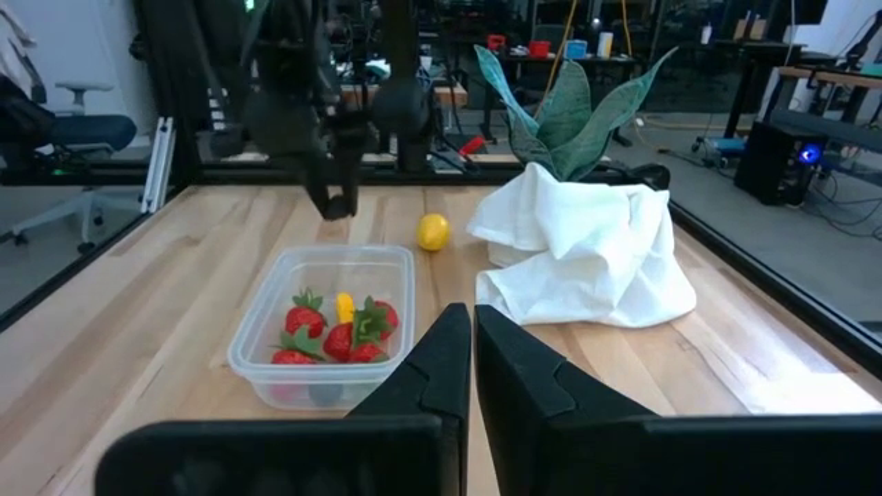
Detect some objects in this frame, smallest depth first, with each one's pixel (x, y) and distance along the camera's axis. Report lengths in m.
1. red strawberry: [283, 357], 0.310 m
2. red strawberry: [364, 353], 0.323 m
3. red strawberry: [338, 343], 0.325 m
4. red strawberry: [305, 312], 0.354 m
5. small yellow object: [345, 303], 0.378 m
6. white cloth: [567, 252], 0.411 m
7. clear plastic container: [381, 272], 0.422 m
8. green leafy plant: [567, 137], 0.426 m
9. small yellow object: [434, 230], 0.511 m

